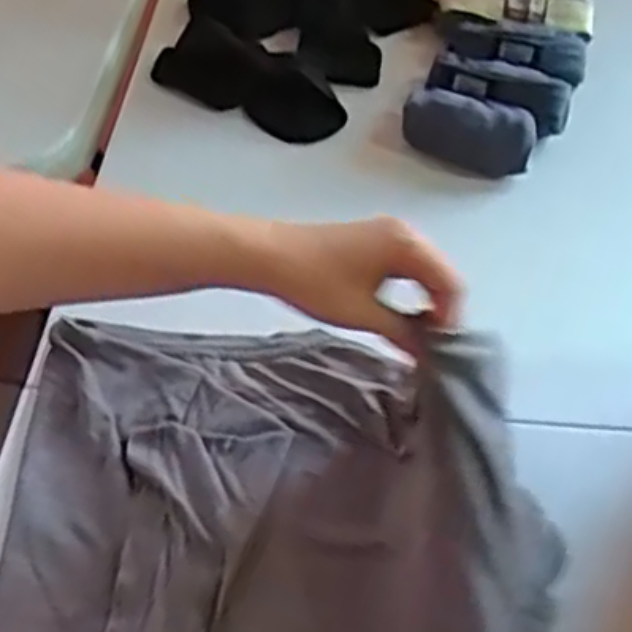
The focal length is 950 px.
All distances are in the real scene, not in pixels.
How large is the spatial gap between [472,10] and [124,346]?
44.2 cm

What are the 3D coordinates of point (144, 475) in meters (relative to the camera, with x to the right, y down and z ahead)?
(-0.099, 0.093, 0.556)

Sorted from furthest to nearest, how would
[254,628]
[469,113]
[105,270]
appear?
[469,113] → [254,628] → [105,270]

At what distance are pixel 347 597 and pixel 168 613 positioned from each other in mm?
96

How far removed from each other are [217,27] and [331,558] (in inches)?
18.53

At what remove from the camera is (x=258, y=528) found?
0.543 metres

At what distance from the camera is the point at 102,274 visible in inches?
17.69

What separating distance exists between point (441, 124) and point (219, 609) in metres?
0.406

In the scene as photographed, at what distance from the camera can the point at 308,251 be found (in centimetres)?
46.4

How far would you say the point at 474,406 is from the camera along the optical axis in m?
0.472

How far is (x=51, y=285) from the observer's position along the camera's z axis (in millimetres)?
444

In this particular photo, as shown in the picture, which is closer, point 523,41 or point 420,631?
point 420,631

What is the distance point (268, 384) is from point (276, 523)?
0.097 metres

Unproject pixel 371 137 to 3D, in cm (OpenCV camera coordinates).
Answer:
(4.5, -14.6, 76.8)

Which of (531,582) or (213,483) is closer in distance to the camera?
(531,582)

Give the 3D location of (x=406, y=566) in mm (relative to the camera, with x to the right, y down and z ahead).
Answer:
(50, 137, 521)

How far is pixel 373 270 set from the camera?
1.530 ft

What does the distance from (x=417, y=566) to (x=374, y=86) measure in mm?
436

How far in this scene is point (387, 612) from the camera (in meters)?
0.513

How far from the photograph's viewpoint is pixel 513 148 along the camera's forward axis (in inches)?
28.17

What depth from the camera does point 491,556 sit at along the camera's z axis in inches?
17.45

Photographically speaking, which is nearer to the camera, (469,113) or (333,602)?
(333,602)

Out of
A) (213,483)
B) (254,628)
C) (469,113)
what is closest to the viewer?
(254,628)
